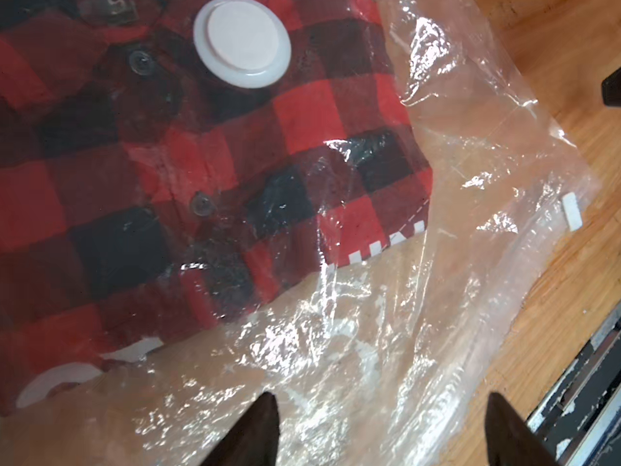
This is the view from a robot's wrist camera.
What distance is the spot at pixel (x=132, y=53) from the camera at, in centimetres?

That's 19.5 centimetres.

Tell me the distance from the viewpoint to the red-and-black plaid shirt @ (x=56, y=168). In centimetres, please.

Its depth is about 18.8 centimetres.

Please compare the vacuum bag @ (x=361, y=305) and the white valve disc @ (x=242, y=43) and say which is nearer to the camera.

the white valve disc

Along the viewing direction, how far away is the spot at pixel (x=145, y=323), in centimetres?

It's roughly 19.4 centimetres from the lens.

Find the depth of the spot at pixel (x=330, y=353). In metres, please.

I'd say 0.227 metres.

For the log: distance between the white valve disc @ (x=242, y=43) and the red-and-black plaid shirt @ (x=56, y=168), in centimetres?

It comes to 10.9 centimetres.

